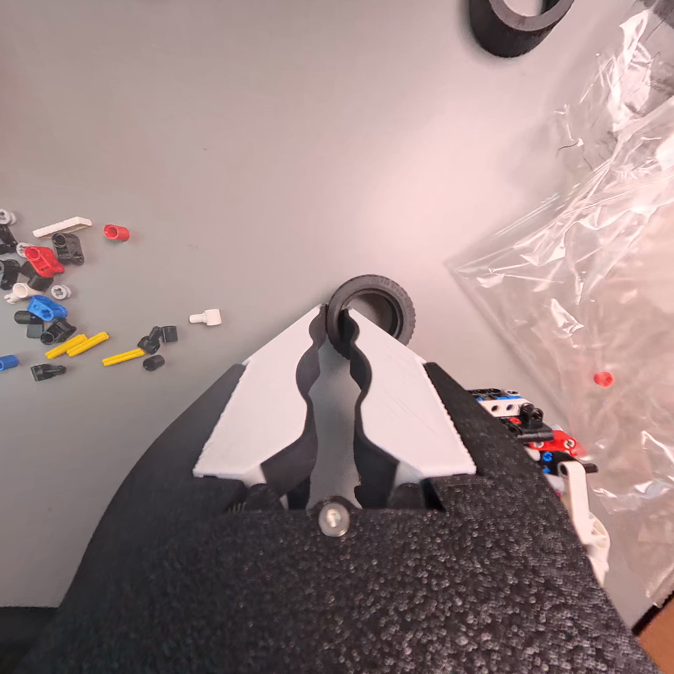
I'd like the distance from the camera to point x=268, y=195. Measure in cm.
14.6 centimeters
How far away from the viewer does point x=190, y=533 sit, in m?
0.050 meters
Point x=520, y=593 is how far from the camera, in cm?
4.3 centimeters
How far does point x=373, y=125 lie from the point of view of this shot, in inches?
5.5 inches
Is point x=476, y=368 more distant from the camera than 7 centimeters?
Yep
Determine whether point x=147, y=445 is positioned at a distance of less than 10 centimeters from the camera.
Nope
